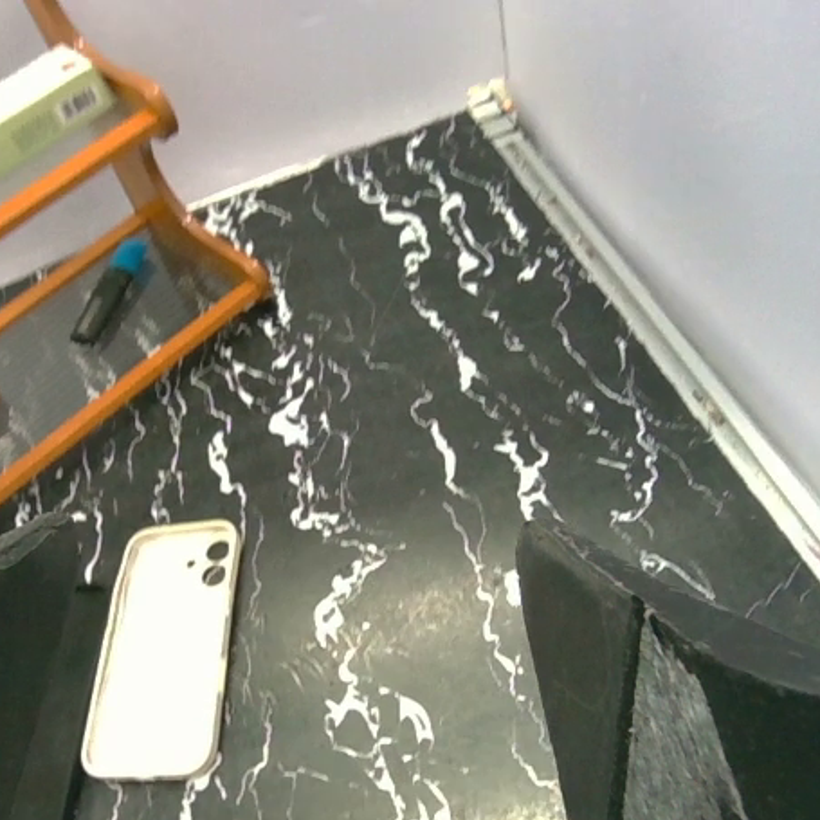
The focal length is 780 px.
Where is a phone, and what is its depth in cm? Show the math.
Position in the image: (161, 680)
Opposite edges: (145, 779), (179, 525)
Size in the image = √((179 − 145)² + (779 − 525)²) = 256 px
Actual size ≈ 15.3 cm
Depth = focal length × actual size ÷ size in the image = 780 × 15.3 ÷ 256 = 46.6 cm
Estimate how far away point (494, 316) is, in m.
0.549
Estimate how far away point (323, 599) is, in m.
0.450
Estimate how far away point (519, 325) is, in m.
0.538
